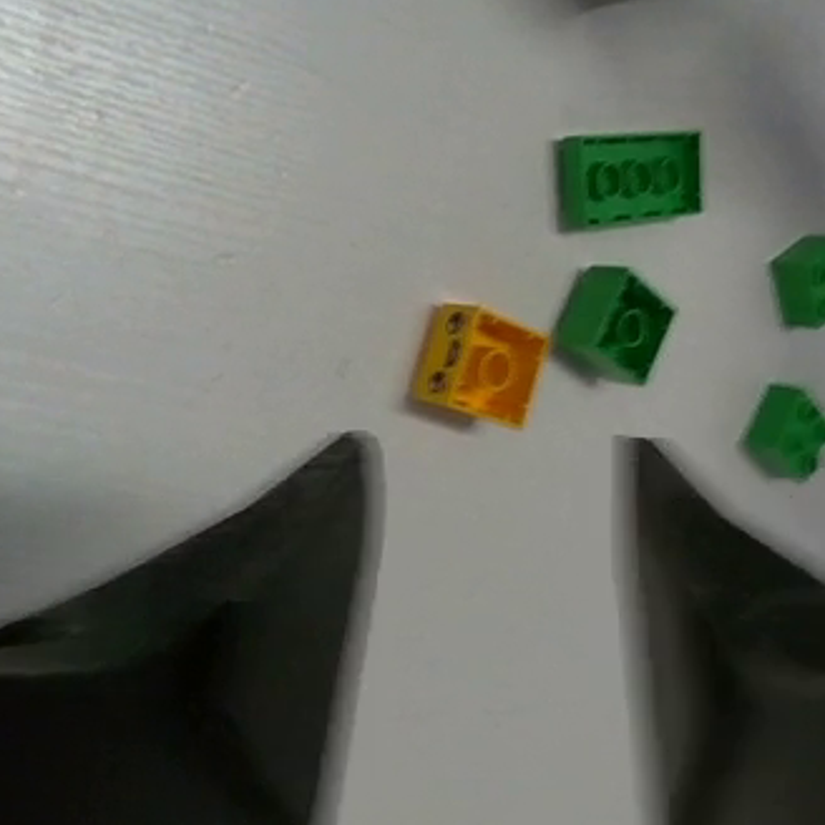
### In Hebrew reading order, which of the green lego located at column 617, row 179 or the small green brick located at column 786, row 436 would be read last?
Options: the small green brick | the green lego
the green lego

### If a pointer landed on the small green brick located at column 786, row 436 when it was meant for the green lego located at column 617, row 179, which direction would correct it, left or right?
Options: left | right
left

